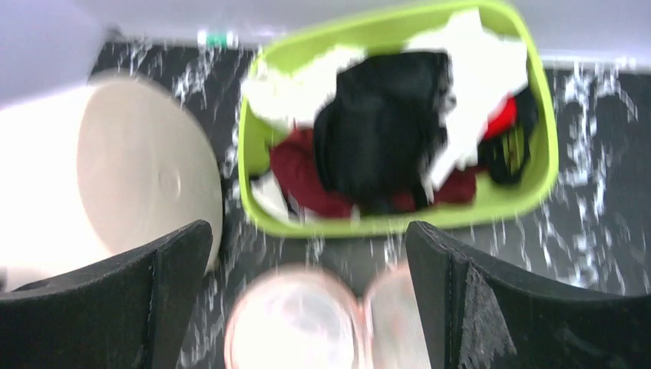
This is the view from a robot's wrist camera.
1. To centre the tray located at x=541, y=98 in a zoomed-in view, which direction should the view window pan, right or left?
right
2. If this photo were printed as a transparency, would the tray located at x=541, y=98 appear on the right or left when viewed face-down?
left
